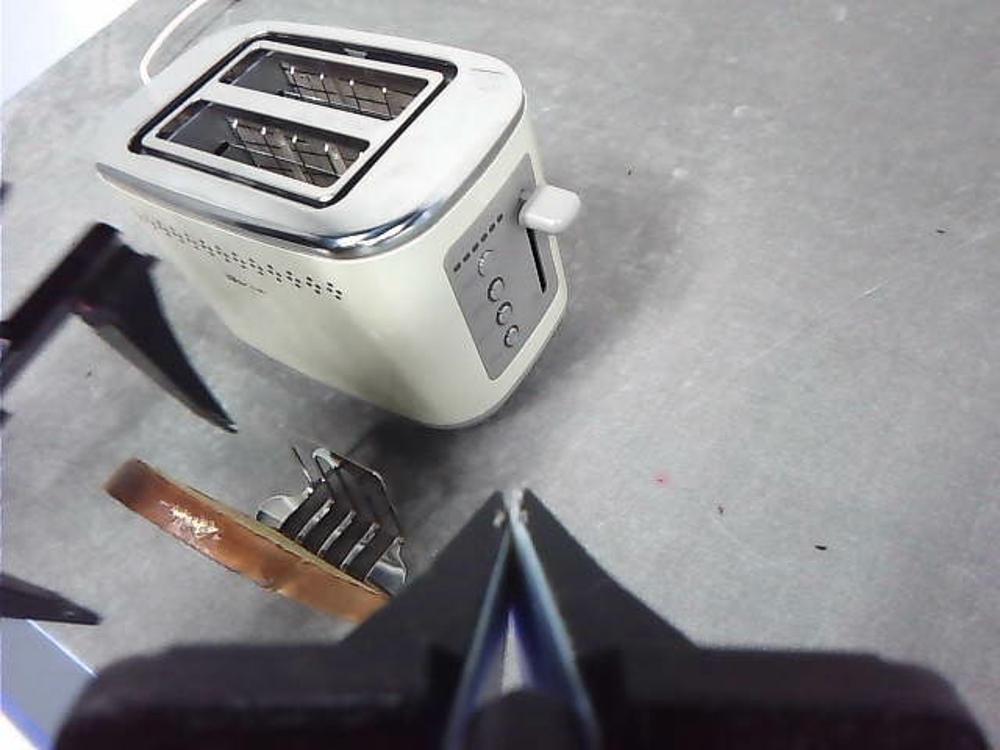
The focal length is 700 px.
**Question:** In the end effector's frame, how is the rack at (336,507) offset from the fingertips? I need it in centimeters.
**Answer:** Left by 10.9cm, down by 16.2cm, forward by 27.1cm

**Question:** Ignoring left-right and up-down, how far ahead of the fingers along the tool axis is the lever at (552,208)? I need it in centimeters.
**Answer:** 26.6cm

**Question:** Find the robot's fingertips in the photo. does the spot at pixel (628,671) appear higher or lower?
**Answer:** Lower

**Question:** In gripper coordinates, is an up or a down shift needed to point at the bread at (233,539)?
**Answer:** Down

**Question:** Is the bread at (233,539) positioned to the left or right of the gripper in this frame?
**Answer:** Left

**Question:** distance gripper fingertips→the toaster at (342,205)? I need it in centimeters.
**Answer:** 24.2cm

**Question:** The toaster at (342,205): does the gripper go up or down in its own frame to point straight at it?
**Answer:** Up

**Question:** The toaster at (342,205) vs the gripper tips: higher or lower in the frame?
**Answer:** Higher

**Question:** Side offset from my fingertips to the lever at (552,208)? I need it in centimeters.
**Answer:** Right by 2.0cm

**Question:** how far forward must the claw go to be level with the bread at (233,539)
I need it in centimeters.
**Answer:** 13.3cm

